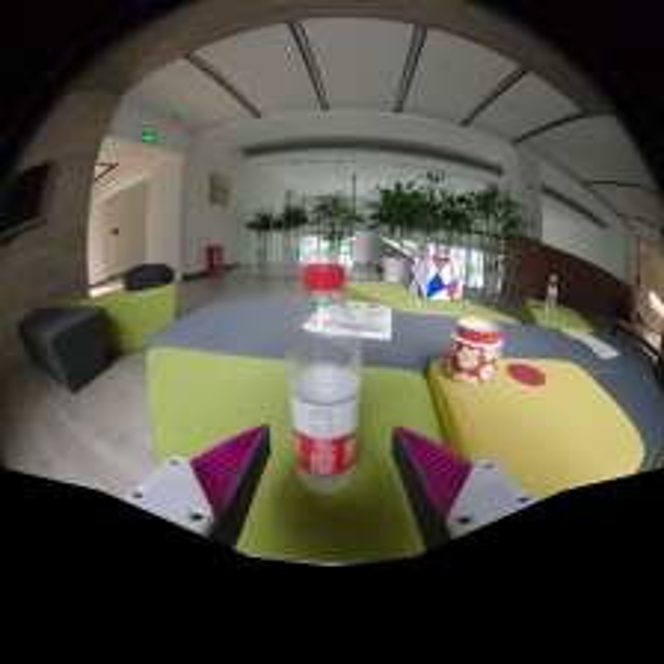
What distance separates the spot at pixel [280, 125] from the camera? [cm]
Maybe 368.1 cm.
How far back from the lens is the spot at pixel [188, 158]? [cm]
339.1 cm or so.
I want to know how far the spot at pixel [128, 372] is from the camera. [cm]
110.5 cm or so.
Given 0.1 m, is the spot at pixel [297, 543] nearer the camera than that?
No.
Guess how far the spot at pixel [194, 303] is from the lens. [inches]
Estimated at 109.2 in.
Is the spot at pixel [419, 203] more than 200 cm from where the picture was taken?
Yes.
